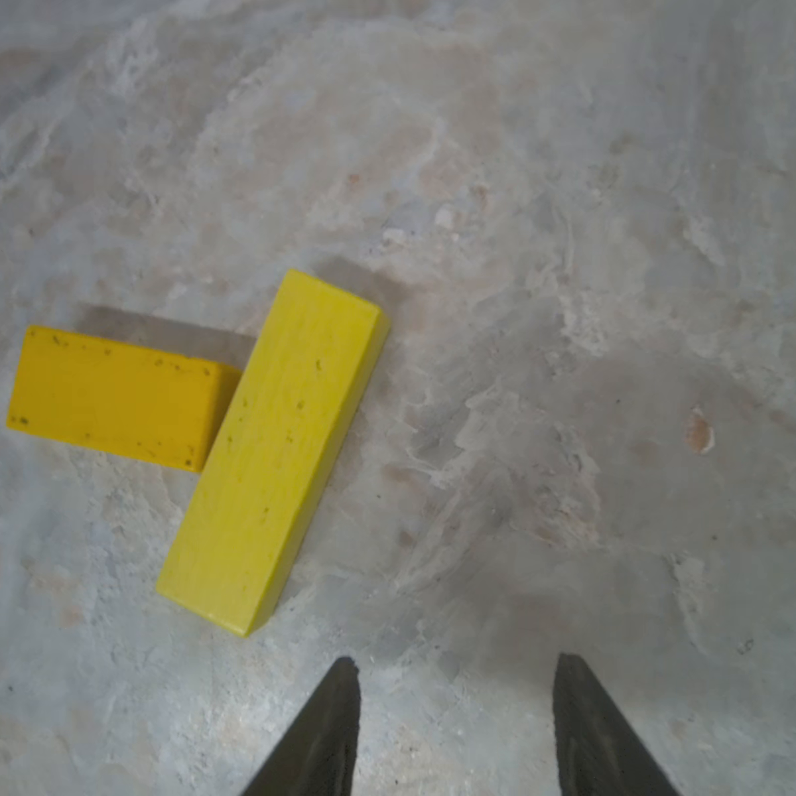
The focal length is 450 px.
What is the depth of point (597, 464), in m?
0.127
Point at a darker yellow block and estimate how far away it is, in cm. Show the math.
Position in the image: (115, 400)
Edges: (16, 375), (221, 421)
Size in the image = √((221 - 16)² + (421 - 375)²) = 210 px
Actual size ≈ 6.2 cm
Distance = focal length · actual size / size in the image = 450 · 6.2 / 210 = 13.3 cm
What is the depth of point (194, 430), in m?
0.124
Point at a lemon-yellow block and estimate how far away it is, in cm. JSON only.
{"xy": [274, 448], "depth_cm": 12.1}
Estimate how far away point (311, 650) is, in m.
0.130
